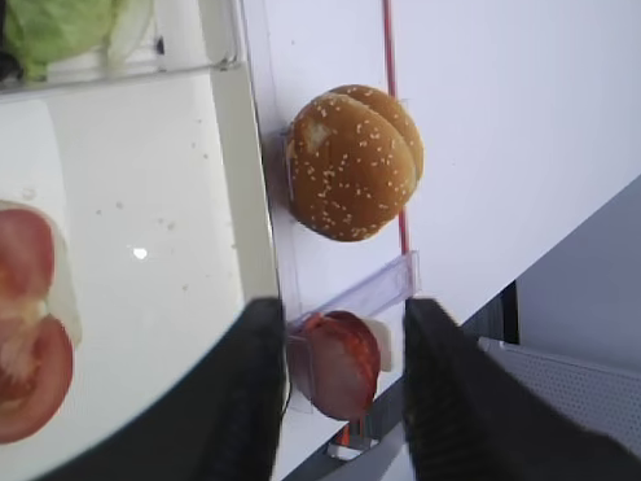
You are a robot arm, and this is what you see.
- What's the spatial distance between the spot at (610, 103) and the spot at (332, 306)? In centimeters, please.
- Around 71.3 cm, point to point.
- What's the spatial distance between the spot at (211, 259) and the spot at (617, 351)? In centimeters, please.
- Around 203.7 cm, point to point.
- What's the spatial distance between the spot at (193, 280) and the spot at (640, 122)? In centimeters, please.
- Around 100.8 cm, point to point.
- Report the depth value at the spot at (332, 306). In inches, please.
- Estimated at 18.8 in.
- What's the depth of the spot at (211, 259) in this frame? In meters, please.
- Close to 0.386 m.
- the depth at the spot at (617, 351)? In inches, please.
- Somewhere near 82.7 in.
